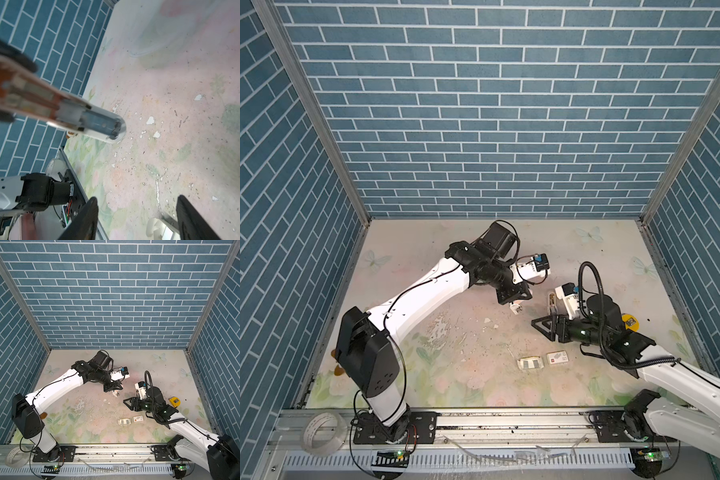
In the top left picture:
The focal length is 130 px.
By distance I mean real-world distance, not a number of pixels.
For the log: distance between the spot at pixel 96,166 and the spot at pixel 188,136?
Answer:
27.8 cm.
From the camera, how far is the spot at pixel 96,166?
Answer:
39.4 cm.
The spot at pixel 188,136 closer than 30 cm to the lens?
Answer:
Yes.
